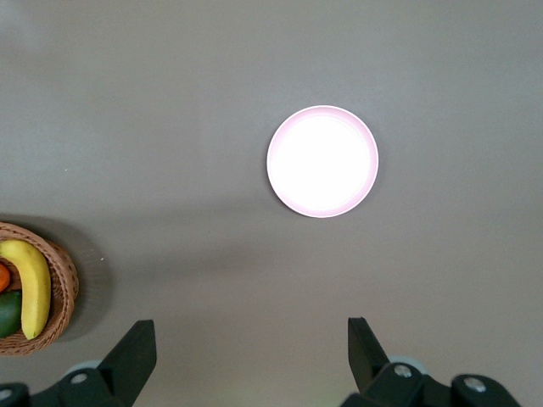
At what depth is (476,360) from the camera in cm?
66.4

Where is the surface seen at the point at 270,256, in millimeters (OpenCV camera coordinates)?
(-6, 99, 630)

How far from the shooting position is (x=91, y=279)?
0.63 m

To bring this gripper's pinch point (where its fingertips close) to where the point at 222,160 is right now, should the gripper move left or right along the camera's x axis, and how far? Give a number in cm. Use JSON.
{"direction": "left", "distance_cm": 8.2}

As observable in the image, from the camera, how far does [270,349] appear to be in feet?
2.16

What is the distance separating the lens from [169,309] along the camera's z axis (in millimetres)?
645

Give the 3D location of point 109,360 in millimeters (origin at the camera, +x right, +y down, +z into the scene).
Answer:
(-58, 55, 115)

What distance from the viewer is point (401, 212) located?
2.026 ft

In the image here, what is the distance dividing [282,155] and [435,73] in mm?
309

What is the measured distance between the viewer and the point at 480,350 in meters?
0.66

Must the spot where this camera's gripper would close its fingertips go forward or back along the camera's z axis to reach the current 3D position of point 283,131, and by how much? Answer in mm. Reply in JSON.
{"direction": "forward", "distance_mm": 413}

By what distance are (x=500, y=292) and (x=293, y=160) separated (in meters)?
0.49

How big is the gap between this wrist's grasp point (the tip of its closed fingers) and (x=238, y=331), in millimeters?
528

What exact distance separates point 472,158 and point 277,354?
0.53 metres

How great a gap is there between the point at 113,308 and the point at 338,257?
452 millimetres

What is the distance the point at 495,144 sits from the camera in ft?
1.97

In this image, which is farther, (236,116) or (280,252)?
(280,252)

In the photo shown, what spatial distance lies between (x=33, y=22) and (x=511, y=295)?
1018 millimetres

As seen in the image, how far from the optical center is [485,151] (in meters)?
0.60

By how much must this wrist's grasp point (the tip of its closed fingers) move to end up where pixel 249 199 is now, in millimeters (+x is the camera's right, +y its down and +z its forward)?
(-33, -69, 449)

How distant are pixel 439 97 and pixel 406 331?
45.4 cm

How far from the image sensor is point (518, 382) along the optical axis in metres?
0.67

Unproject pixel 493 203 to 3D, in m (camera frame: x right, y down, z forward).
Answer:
(0.416, -0.002, 0.616)

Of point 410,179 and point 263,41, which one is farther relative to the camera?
point 410,179
